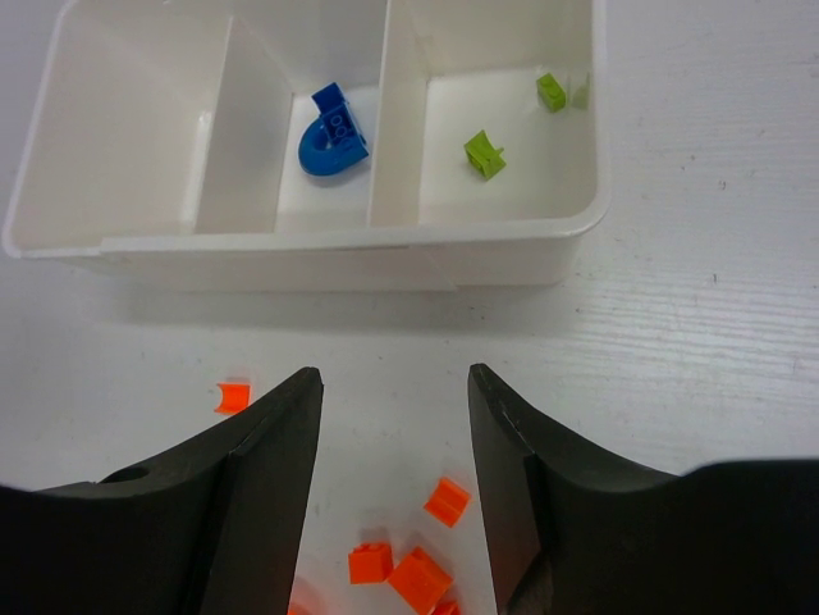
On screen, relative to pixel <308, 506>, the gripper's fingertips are higher.
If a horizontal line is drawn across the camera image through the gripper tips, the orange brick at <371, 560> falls below it.
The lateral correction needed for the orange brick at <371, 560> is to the left.
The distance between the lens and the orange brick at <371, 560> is 228 millimetres.
